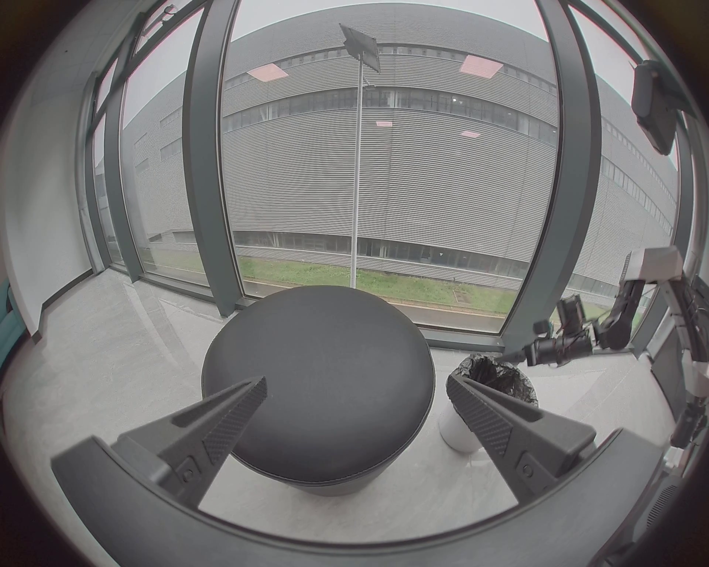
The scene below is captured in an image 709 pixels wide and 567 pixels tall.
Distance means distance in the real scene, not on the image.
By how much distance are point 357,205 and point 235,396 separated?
713 mm

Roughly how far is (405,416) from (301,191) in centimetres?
78.0

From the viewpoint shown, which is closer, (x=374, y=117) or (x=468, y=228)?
(x=374, y=117)

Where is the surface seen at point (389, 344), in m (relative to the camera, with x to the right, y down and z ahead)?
(0.046, 0.079, 0.244)

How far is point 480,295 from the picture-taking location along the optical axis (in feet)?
2.45

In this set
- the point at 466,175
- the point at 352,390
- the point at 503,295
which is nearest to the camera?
the point at 352,390

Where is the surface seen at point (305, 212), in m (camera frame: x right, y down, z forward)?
(-0.200, -0.293, 0.741)

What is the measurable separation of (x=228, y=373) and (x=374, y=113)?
791mm

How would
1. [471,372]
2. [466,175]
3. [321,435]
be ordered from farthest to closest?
[466,175], [471,372], [321,435]

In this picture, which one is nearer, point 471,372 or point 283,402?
point 283,402

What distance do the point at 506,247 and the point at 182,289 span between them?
6.145 feet

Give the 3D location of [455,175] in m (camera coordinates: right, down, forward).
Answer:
(0.348, -0.377, 0.562)

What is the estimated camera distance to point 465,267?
2.325ft

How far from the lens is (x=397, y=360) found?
0.22 meters

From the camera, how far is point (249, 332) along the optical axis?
24.4 centimetres

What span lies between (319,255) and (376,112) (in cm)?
60.0

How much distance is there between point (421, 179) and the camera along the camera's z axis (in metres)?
0.60

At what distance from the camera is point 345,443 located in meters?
0.14

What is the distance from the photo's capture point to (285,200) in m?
0.73

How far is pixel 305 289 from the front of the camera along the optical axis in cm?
34.6

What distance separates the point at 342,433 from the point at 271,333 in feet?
0.52

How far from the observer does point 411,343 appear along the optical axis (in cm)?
24.8

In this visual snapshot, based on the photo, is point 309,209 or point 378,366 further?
point 309,209
